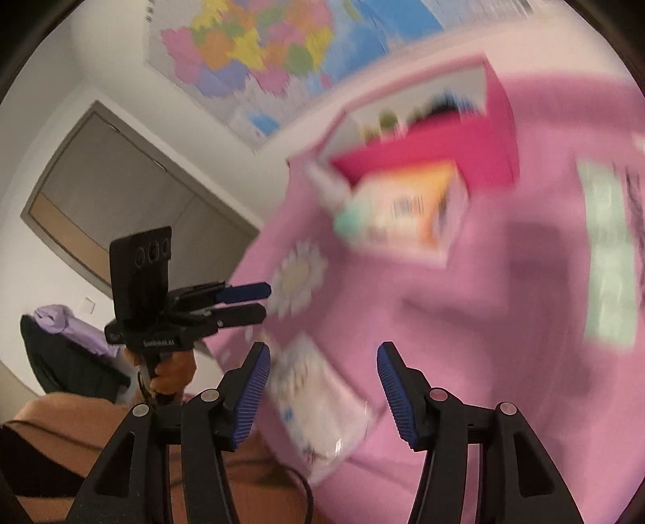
Input: The pink box at column 496, row 133 and the spot at column 136, row 231: which is further from the camera?
Output: spot at column 136, row 231
Input: Which is the far one, the spot at column 403, row 341 or the spot at column 353, row 90?
Output: spot at column 353, row 90
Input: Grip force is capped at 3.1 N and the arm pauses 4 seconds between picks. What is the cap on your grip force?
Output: My grip force is capped at 3.1 N.
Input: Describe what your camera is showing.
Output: Two dark gripper fingers with blue pads point toward a pink cloth holding a pink box and some packages, while a person holds another black gripper nearby, with a colourful map on the wall and a grey door behind.
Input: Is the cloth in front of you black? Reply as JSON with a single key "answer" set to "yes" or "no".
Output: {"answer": "no"}
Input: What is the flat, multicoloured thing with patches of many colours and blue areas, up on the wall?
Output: It is a map.
Input: How far is the spot at column 146, row 398 from me, looking through this camera (centimetres)? Digits only.
Output: 21.9
